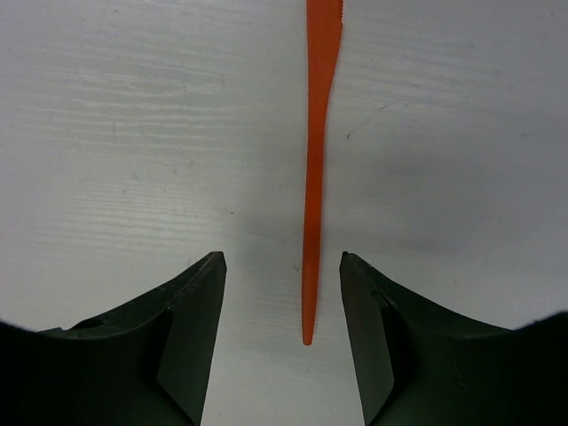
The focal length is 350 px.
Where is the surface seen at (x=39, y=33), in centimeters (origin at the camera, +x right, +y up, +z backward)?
(-9.6, 7.1, -13.7)

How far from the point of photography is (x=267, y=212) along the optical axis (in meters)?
0.163

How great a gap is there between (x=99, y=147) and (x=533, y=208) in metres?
0.198

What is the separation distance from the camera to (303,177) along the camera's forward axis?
0.156 metres

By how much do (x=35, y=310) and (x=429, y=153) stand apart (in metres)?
0.216

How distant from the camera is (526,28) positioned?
0.132 m

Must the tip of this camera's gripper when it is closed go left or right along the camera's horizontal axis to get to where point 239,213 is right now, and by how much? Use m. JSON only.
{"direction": "left", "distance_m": 0.019}

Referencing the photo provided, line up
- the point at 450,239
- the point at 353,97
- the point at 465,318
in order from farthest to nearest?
1. the point at 450,239
2. the point at 353,97
3. the point at 465,318

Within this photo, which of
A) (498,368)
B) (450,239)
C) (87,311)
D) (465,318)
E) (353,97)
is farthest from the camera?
(87,311)

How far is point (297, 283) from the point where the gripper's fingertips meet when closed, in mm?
33

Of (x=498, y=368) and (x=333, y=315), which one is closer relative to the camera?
(x=498, y=368)

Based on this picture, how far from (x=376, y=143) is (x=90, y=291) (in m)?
0.161

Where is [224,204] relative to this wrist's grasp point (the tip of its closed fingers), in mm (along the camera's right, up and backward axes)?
(-26, 24, -13)

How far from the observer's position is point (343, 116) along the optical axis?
146mm

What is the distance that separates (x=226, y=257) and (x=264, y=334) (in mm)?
50

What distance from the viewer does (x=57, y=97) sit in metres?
0.146

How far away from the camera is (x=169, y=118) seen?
14.8 centimetres

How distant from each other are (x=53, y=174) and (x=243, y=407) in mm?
167

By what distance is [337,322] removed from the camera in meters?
0.185

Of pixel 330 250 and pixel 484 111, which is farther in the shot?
pixel 330 250

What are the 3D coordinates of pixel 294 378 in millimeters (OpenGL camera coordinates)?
(8, -96, -201)

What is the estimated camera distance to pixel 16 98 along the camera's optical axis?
0.146m

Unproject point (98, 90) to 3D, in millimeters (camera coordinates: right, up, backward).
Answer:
(-76, 51, -144)

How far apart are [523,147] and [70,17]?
19.3 centimetres

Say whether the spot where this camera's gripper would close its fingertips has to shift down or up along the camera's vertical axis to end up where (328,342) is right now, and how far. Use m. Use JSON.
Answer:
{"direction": "down", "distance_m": 0.051}

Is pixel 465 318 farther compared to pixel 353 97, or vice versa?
pixel 353 97

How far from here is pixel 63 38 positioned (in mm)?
137
